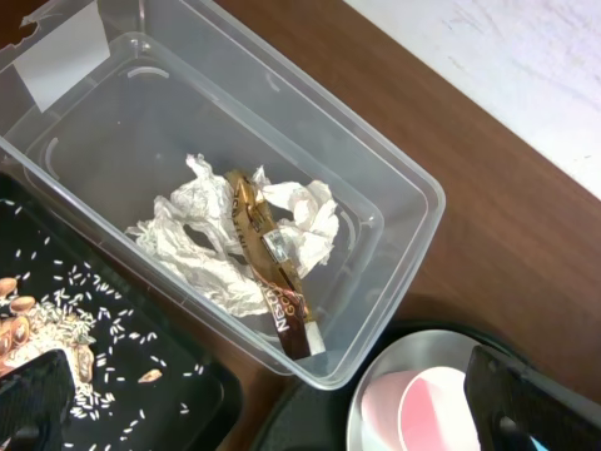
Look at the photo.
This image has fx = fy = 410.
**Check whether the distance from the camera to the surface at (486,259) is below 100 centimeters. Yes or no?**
yes

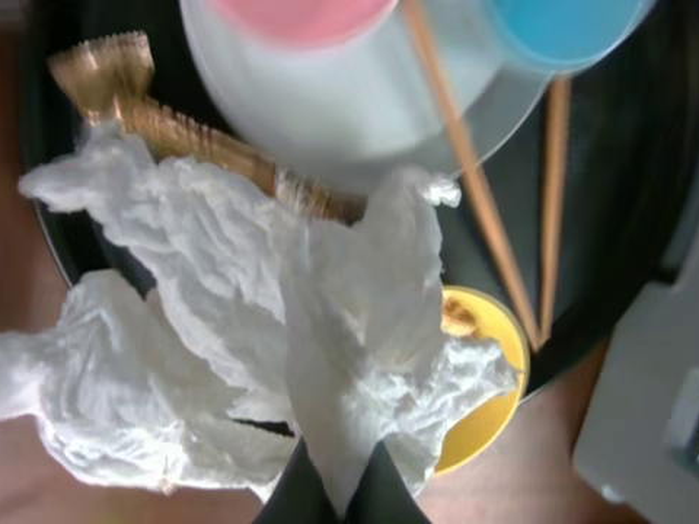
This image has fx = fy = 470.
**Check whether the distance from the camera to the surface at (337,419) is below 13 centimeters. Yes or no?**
yes

